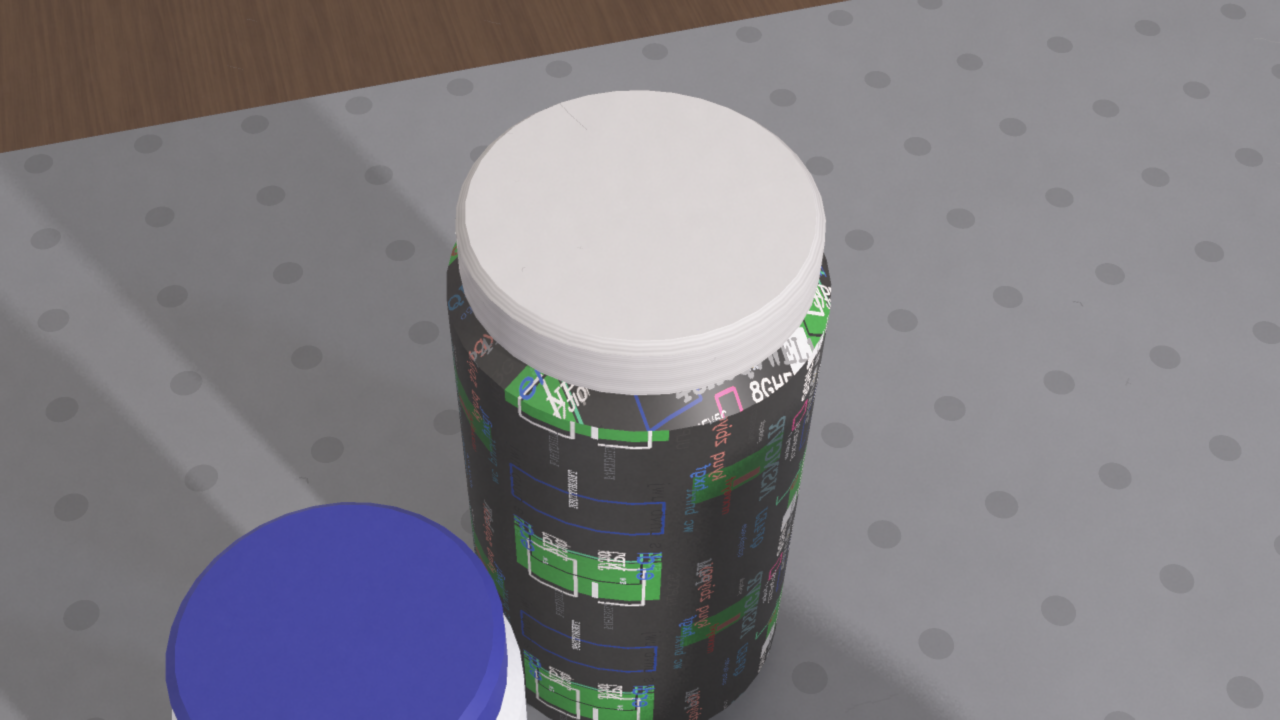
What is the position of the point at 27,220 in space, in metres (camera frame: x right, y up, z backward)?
(-0.195, 0.044, -0.506)

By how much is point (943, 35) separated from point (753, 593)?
0.938 feet

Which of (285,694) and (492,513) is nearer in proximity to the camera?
(285,694)

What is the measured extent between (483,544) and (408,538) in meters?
0.07

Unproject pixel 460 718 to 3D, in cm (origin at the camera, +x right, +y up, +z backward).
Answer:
(-3.0, -6.1, -27.0)

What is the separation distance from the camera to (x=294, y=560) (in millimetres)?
289

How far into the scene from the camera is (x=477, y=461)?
0.33 m

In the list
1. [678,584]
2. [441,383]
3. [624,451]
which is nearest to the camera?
[624,451]

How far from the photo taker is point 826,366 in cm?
47.5

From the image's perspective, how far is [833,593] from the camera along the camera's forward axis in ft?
1.39

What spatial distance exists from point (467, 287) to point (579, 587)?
0.08m

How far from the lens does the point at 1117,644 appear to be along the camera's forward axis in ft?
1.37

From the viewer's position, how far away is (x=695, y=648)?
1.187ft

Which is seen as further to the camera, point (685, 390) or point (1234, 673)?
point (1234, 673)

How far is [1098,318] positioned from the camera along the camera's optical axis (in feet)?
1.60

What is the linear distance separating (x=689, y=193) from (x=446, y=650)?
97mm

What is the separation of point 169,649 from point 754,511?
0.12 m

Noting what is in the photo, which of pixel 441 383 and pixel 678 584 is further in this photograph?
pixel 441 383

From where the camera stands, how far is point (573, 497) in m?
0.31

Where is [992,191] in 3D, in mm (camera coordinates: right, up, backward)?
(116, 55, -524)

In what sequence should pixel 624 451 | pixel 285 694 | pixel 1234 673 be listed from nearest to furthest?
pixel 285 694, pixel 624 451, pixel 1234 673

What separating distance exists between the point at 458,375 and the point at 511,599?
2.59 inches

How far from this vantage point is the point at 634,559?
1.074ft
